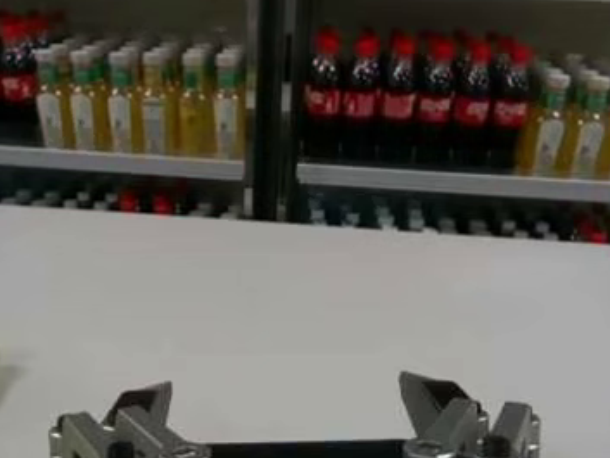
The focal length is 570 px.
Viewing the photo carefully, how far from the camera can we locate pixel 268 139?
1041 mm

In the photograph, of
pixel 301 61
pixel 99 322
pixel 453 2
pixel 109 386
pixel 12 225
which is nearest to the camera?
pixel 109 386

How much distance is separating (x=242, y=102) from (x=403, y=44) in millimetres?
321

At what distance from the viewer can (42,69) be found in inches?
44.05

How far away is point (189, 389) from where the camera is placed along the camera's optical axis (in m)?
0.38

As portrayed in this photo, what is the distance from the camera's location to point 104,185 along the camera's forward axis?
1.39 metres

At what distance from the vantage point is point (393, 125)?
112.9 cm

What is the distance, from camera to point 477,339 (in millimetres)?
462

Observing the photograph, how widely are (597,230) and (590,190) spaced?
139mm

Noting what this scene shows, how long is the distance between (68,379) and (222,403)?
0.356 feet

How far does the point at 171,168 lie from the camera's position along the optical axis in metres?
1.14

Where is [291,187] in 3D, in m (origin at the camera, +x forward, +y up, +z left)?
(1.100, 0.078, 0.028)

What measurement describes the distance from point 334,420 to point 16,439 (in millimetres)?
193

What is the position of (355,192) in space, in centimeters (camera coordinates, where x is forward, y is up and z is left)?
(136.0, 8.3, -11.5)

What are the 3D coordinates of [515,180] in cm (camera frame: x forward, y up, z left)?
(111.7, 9.0, -39.8)

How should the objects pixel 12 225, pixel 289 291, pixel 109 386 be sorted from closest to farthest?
pixel 109 386 < pixel 289 291 < pixel 12 225

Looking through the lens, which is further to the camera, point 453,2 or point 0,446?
point 453,2

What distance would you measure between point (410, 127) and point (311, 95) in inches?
7.86

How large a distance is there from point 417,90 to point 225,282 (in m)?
0.73

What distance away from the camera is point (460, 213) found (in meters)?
1.35

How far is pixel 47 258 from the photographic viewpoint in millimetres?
541

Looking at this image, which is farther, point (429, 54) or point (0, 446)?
point (429, 54)

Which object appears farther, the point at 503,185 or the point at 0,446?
the point at 503,185
